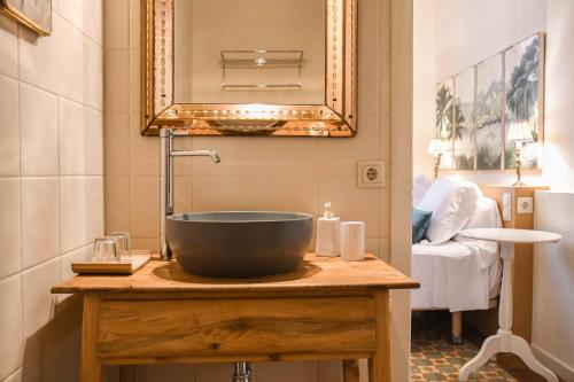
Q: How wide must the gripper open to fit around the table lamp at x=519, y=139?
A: Around 12 cm, I'd say.
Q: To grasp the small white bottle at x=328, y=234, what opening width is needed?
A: 7 cm
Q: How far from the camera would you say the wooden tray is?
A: Roughly 200 cm.
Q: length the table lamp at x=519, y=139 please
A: That's around 32 cm.
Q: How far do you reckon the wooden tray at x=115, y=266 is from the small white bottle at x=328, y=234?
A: Estimated: 62 cm.
